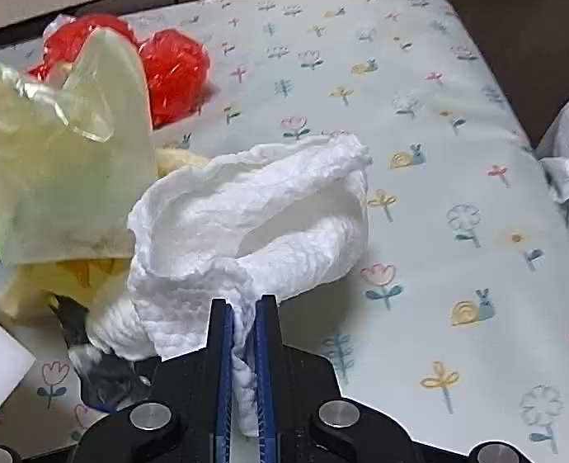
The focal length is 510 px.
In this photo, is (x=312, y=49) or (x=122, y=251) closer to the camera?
(x=122, y=251)

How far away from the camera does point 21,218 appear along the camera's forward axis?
5.45 inches

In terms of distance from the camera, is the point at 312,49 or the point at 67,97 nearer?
the point at 67,97

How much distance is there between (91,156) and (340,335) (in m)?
0.12

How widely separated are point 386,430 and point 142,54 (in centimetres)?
28.5

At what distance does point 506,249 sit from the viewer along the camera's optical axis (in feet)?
0.70

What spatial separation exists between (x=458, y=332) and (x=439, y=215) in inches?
2.47

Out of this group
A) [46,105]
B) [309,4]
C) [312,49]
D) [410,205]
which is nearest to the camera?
[46,105]

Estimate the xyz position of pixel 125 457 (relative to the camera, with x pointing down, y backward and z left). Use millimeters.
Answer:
(33, -66, 22)

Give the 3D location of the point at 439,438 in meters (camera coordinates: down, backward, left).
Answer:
(0.074, -0.166, -0.056)

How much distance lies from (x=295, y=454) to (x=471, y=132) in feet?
0.78

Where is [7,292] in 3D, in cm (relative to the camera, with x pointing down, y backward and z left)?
(3.4, -23.3, 14.0)

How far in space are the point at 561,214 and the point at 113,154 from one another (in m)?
0.20

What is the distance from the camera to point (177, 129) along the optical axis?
0.32 metres

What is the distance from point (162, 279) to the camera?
0.12m

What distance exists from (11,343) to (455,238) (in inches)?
7.24

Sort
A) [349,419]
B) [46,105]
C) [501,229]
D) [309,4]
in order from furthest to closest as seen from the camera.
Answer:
[309,4]
[501,229]
[46,105]
[349,419]

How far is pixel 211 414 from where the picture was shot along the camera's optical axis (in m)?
0.08

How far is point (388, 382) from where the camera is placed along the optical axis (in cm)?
18.5

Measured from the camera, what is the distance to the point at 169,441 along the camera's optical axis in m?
0.07

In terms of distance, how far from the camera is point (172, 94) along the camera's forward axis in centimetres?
31.1

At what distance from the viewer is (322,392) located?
0.09 m
